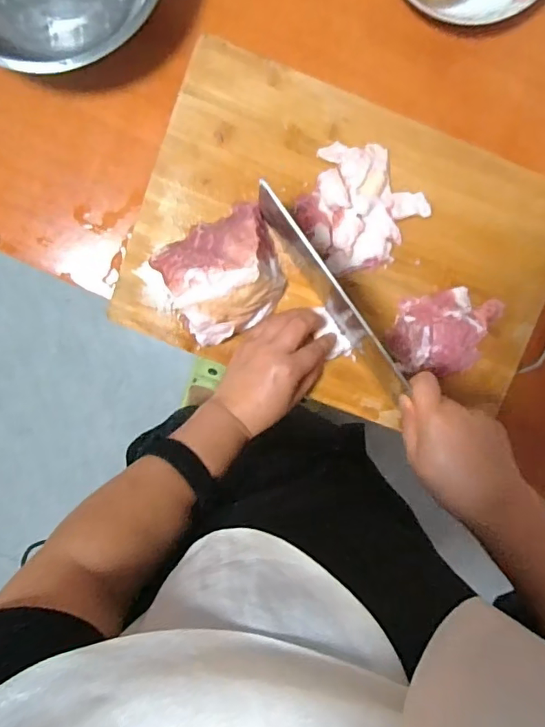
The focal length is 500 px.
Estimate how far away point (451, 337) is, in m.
0.47
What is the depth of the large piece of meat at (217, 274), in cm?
45.1
